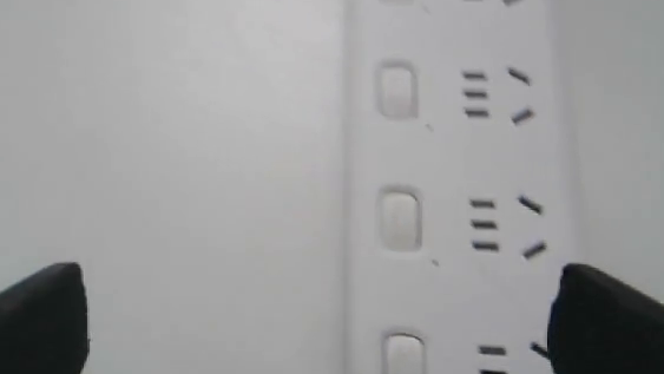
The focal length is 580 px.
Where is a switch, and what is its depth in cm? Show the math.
Pixel: (406, 352)
Edges: (385, 369), (425, 369)
Size in pixels = 425 - 385 = 40 px
Actual size: about 1.2 cm
Distance = focal length * actual size / size in pixels = 580 * 1.2 / 40 = 17.4 cm
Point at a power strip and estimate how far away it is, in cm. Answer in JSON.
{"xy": [419, 288], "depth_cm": 18.4}
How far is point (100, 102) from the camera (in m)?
0.238
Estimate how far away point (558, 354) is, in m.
0.106
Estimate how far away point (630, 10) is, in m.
0.232
